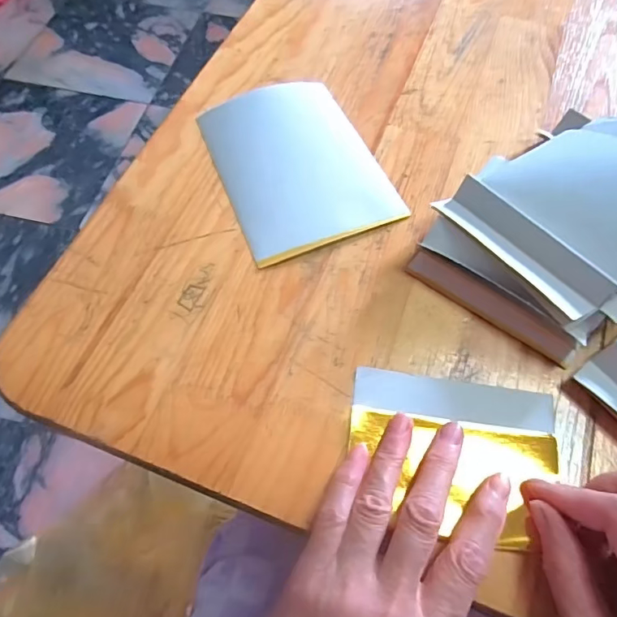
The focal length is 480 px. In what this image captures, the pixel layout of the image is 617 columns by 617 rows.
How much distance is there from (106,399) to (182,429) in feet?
0.161

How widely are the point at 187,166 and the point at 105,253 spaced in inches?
3.67

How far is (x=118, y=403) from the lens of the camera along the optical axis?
282 millimetres

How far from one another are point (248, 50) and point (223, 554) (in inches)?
16.24

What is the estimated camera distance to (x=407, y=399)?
0.940 feet

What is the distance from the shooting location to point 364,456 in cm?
26.1

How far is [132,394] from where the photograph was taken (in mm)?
284

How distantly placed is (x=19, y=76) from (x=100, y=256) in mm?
1242

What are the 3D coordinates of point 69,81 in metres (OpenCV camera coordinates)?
(-0.614, -0.583, 1.244)

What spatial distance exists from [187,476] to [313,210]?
0.643 feet

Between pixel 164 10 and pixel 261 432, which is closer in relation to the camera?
pixel 261 432

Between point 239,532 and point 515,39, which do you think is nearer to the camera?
point 239,532

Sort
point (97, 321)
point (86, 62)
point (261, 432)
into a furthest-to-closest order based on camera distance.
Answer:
1. point (86, 62)
2. point (97, 321)
3. point (261, 432)

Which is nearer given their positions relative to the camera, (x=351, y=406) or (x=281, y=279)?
(x=351, y=406)

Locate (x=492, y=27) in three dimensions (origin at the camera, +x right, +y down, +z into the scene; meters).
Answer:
(0.173, -0.264, 0.455)

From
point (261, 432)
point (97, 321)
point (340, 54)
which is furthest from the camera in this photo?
point (340, 54)

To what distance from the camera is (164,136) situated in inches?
15.03

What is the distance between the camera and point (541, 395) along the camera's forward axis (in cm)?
28.6

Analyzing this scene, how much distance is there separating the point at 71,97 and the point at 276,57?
1.028 m

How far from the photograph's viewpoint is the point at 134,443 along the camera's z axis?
270mm

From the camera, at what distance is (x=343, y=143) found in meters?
0.376

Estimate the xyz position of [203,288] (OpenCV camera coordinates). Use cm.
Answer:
(-6.9, -1.3, 31.9)

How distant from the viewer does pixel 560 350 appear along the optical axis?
293mm
